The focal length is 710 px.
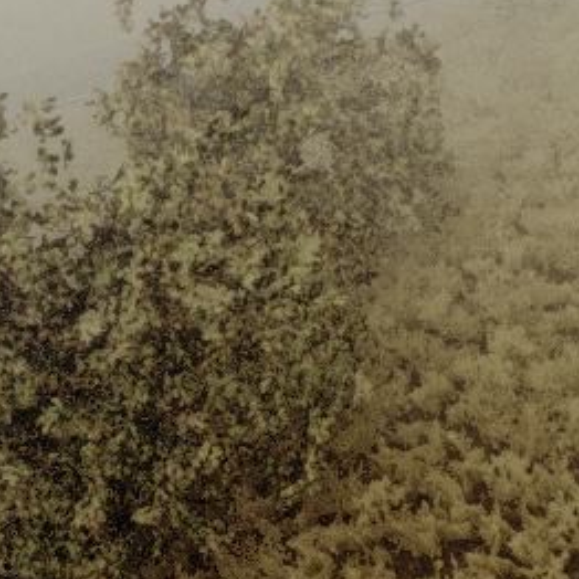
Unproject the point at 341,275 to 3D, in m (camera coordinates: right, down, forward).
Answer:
(0.58, -0.23, 8.72)

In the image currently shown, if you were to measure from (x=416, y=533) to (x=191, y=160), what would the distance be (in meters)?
4.36

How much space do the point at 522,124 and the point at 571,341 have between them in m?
5.20

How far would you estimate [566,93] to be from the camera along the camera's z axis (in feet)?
44.1

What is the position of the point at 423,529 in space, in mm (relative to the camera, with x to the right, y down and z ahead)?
(1287, 2357, 7823)

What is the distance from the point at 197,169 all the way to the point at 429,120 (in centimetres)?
562

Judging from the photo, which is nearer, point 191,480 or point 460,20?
point 191,480

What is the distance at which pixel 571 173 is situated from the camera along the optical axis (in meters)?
11.9

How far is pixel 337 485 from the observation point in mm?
8250

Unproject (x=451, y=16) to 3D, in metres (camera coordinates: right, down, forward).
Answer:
(4.10, -7.11, 18.13)

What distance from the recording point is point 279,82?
6.91m

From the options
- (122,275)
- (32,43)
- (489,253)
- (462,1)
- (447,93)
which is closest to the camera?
(122,275)

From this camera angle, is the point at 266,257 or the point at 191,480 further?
the point at 191,480

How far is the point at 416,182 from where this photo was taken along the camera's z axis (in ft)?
35.7

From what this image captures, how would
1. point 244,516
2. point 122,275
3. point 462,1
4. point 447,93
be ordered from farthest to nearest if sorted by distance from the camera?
point 462,1 > point 447,93 > point 244,516 > point 122,275

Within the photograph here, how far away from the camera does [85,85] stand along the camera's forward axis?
2641 centimetres

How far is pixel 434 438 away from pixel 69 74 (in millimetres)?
25403

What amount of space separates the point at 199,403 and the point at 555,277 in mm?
5319

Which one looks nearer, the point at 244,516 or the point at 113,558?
the point at 113,558

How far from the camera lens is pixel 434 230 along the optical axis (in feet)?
35.0

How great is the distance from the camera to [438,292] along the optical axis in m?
10.5

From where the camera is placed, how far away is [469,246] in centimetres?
1094

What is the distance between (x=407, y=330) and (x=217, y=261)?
434 centimetres
